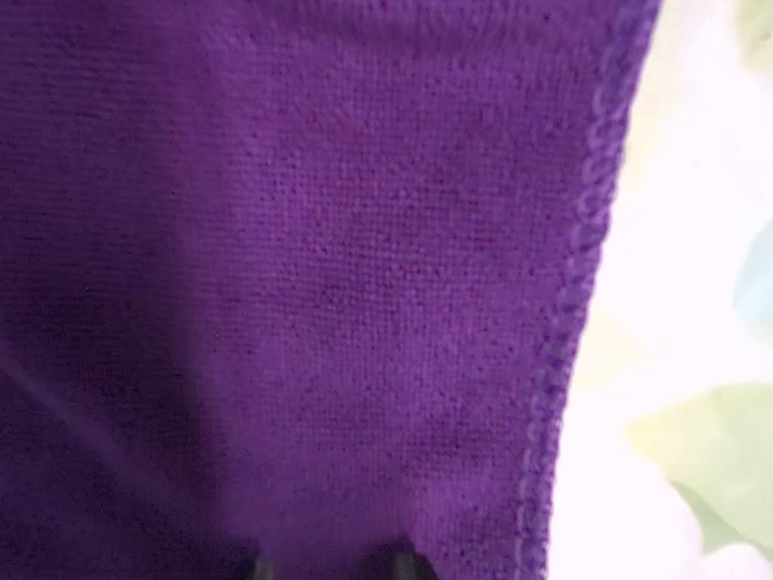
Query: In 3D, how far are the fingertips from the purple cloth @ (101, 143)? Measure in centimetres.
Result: That's about 7.5 centimetres.
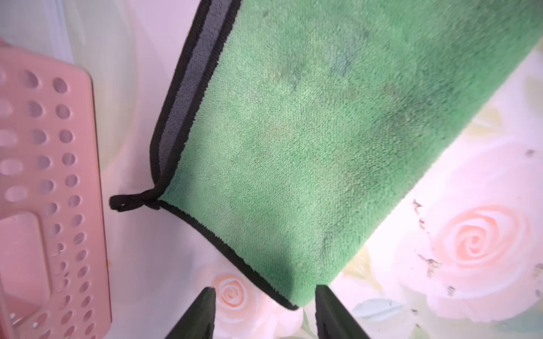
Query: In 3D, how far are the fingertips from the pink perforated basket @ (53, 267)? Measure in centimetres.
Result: That's about 15.7 centimetres.
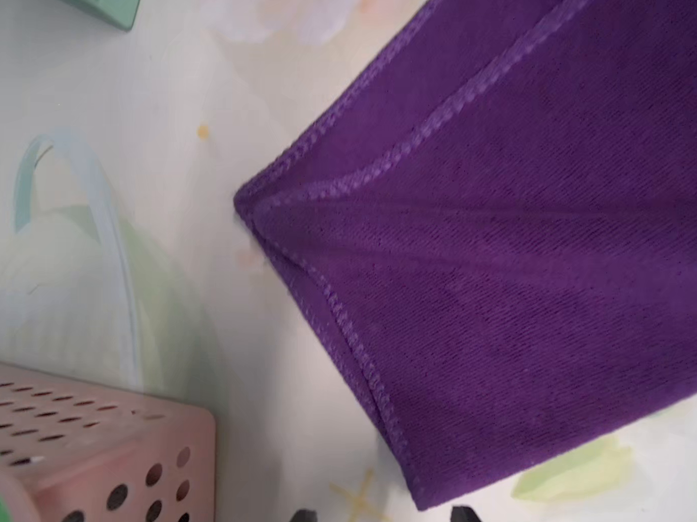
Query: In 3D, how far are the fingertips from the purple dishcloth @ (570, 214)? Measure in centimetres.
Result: That's about 10.3 centimetres.
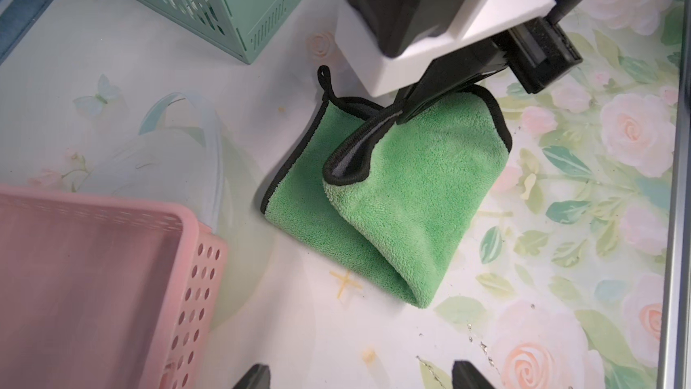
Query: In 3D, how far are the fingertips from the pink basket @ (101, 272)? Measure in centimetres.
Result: That's about 26.9 centimetres.
